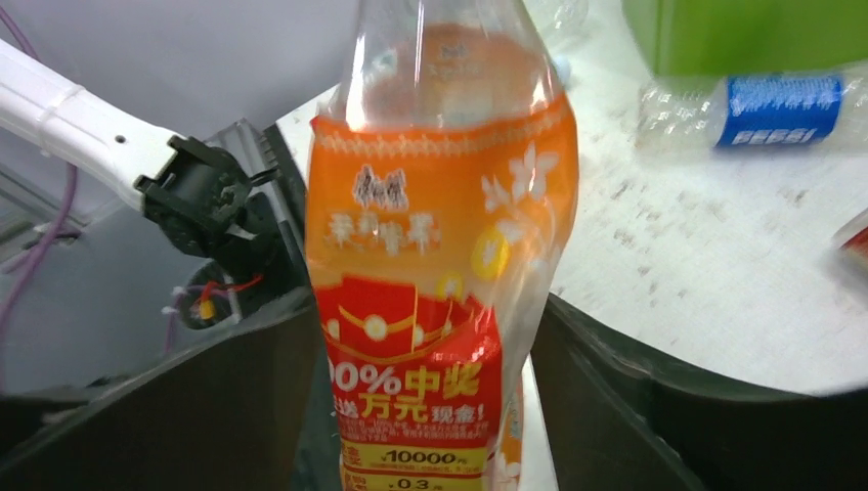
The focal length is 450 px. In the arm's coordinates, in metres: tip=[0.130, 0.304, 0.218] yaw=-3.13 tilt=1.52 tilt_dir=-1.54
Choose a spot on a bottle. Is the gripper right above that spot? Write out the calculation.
Bottle: pixel (776, 109)
Going straight down, the gripper lands at: (522, 443)
Gap right in the picture: about 0.239 m
Gap up in the picture: about 0.221 m
Picture right, in the arm's axes = (cos(yaw), sin(yaw)) = (cos(-3.13), sin(-3.13)) = (-1.000, -0.012)
Picture up, in the arm's axes = (-sin(yaw), cos(yaw)) = (0.012, -1.000)
Move = gap right * picture right + gap up * picture up = 0.239 * (-1.000, -0.012) + 0.221 * (0.012, -1.000) = (-0.236, -0.224) m
Target = tip + move = (0.130, 0.304) + (-0.236, -0.224) = (-0.106, 0.080) m
Distance to move = sqrt((-0.236)^2 + (-0.224)^2) = 0.325 m
Lined up (within 0.02 m)? 0.325 >= 0.02, so no
